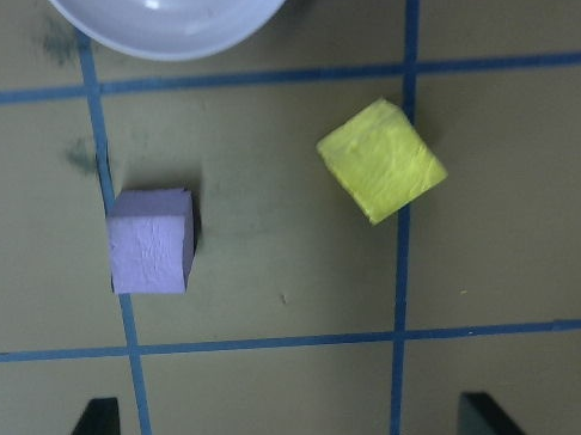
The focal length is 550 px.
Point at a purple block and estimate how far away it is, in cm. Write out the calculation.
Pixel: (148, 221)
Endpoints: (149, 192), (151, 292)
Size in the image = sqrt((151 - 149)^2 + (292 - 192)^2) = 100 px
Physical size: about 7.8 cm
Depth = focal length * physical size / size in the image = 550 * 7.8 / 100 = 42.9 cm
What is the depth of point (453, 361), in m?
0.505
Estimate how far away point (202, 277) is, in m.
0.474
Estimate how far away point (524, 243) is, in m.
0.464
